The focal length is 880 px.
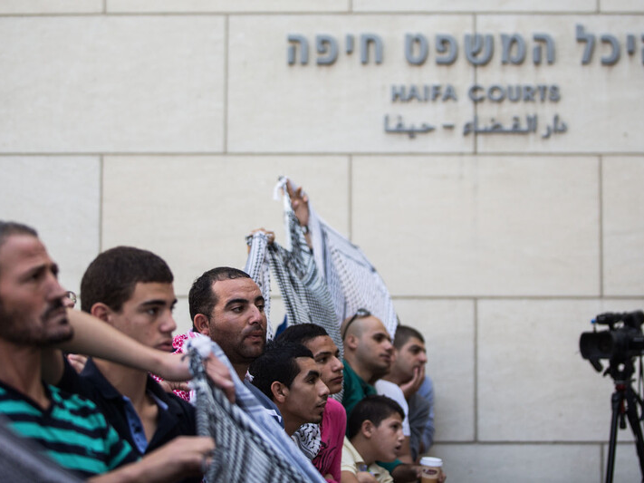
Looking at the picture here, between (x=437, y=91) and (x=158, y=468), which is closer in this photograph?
(x=158, y=468)

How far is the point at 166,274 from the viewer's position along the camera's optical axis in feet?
8.24

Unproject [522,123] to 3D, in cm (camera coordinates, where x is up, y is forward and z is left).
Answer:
(88, 657, -150)

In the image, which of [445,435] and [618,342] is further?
[445,435]

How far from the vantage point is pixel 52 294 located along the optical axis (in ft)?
6.74

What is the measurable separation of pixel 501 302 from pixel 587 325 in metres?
0.65

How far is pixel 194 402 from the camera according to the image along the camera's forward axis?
2.78 metres

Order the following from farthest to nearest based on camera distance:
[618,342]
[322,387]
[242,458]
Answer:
[618,342] > [322,387] > [242,458]

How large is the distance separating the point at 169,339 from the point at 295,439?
148 cm

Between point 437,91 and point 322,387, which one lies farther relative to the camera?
point 437,91

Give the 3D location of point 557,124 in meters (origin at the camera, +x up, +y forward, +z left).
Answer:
(0.88, 6.58, -1.77)

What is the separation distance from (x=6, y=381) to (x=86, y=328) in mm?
289

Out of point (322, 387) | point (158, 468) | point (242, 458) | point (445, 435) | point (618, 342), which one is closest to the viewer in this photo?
point (158, 468)

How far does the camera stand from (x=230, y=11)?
6676mm

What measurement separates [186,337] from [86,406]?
1645 mm

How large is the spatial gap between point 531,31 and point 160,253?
3252mm

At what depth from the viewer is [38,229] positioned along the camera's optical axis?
6539 mm

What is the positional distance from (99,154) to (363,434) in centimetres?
314

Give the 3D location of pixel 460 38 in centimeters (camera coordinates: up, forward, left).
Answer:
(153, 663, -105)

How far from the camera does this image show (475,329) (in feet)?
21.4

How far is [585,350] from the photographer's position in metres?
5.14

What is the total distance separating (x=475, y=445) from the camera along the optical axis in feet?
21.3

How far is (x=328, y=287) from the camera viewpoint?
16.9 feet
